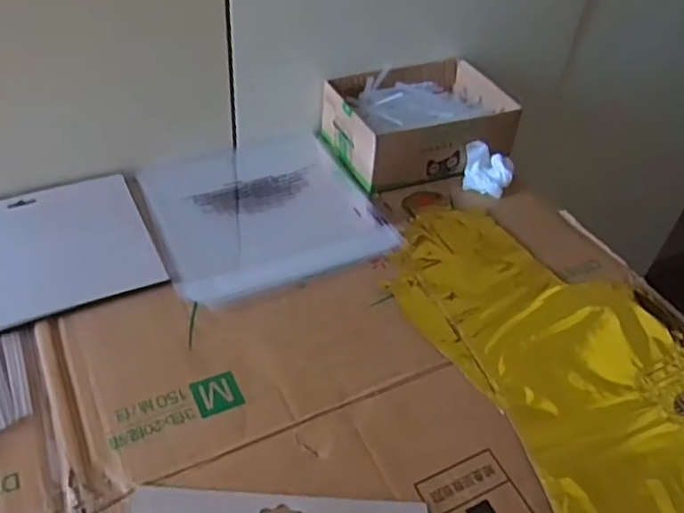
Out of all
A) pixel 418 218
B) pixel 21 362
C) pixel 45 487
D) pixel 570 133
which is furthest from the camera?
pixel 570 133

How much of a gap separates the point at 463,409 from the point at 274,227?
253 mm

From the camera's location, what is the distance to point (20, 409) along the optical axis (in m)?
0.458

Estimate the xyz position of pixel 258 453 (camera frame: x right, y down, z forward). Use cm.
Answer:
(-5.8, 13.9, 44.7)

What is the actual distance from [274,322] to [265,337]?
0.017 meters

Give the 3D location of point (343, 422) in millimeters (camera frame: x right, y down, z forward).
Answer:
(1, 122, 469)

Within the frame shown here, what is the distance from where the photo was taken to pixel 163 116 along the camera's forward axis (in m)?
0.714

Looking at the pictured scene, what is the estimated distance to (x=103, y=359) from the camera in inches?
19.44

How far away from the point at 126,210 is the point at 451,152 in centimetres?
34.1

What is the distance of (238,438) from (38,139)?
41.4 centimetres

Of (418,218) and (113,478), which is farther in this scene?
(418,218)

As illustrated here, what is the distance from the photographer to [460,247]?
62.0cm

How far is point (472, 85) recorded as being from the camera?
0.758 meters

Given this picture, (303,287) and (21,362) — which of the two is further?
(303,287)

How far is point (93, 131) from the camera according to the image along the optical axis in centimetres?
69.4

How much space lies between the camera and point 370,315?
546 mm

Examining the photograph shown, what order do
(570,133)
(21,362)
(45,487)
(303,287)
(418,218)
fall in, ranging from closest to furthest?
(45,487)
(21,362)
(303,287)
(418,218)
(570,133)

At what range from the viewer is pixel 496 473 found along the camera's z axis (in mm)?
455

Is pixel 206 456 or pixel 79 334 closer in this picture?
pixel 206 456

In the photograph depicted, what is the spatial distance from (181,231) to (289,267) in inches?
4.40

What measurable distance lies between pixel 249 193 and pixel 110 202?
13.6cm

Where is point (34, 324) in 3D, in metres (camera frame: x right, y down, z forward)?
(-0.250, 0.055, 0.517)

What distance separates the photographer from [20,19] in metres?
0.645
